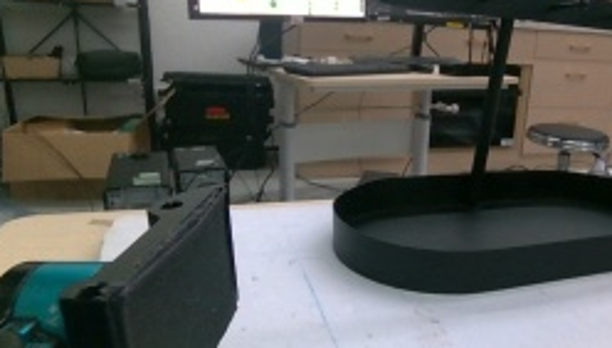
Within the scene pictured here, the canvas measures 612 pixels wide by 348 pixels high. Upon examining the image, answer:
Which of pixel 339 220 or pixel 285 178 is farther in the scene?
pixel 285 178

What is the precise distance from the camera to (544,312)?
0.304 meters

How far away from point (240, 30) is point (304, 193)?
3.607ft

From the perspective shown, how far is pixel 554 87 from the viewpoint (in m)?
2.795

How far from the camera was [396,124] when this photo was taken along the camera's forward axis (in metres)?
2.140

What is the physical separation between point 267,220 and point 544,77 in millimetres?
2728

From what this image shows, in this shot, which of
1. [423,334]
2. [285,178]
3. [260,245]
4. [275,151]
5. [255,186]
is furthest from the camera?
[275,151]

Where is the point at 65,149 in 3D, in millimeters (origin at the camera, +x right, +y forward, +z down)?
(-1017, 2494, -102)

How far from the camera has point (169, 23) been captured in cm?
313.1

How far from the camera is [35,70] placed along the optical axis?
112.32 inches

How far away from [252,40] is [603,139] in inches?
79.53

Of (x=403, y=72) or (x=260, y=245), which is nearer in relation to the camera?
(x=260, y=245)

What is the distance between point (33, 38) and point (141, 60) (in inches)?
25.28

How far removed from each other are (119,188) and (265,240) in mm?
1197

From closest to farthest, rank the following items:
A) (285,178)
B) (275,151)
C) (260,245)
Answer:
1. (260,245)
2. (285,178)
3. (275,151)

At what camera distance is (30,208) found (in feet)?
8.095

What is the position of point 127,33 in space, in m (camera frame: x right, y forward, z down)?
(-0.969, 3.175, -0.775)

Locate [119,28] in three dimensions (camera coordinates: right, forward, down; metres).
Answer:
(-1.005, 3.167, -0.799)

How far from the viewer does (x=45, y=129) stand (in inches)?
101.42

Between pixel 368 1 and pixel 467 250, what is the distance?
5.853 feet

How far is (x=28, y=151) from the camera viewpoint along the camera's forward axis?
248.9 centimetres

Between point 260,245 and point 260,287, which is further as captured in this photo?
point 260,245

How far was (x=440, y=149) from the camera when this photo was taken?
277.5 cm
